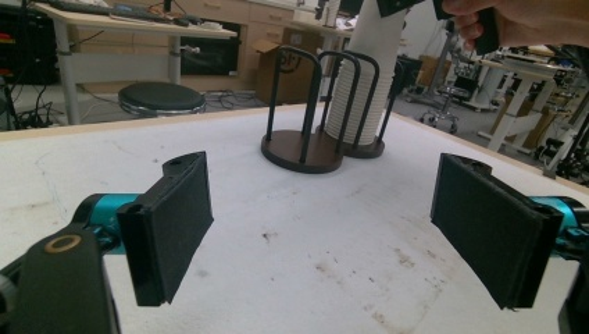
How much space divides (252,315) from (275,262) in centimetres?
4.7

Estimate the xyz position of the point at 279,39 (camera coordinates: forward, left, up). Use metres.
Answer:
(2.942, 0.145, 1.244)

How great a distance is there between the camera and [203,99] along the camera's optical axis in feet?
4.06

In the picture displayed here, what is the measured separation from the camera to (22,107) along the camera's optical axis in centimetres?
179.0

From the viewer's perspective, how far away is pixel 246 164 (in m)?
0.35

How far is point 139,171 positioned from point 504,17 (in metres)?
0.42

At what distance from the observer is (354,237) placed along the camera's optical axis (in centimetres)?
26.6

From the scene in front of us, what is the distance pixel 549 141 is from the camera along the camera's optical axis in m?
2.72

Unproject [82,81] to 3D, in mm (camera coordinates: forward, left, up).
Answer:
(1549, 1099, 443)

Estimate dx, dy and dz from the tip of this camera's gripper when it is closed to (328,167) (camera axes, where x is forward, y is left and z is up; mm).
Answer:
(248, -31, 7)

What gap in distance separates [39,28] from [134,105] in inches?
57.97

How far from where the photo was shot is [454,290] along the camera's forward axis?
23.0 cm

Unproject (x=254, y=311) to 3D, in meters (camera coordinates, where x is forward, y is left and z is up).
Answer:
(0.184, 0.024, -0.088)

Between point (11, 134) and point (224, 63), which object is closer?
point (11, 134)

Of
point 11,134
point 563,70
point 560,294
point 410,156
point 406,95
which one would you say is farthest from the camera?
point 406,95

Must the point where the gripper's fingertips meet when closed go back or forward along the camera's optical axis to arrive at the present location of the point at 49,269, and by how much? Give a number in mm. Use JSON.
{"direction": "back", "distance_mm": 60}

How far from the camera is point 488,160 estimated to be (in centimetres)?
52.3

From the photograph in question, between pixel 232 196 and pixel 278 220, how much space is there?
0.05 meters

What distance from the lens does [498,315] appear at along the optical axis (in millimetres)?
216

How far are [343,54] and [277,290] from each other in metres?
0.29

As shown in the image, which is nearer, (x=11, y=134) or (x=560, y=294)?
(x=560, y=294)

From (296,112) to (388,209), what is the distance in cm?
29.9

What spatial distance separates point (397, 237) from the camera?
10.91 inches

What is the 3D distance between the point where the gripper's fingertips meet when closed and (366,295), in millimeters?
133

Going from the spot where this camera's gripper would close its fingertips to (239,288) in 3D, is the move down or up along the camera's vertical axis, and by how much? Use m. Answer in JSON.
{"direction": "down", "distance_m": 0.072}

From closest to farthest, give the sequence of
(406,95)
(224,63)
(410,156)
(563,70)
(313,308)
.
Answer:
(313,308), (410,156), (563,70), (224,63), (406,95)

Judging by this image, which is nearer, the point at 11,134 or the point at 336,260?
the point at 336,260
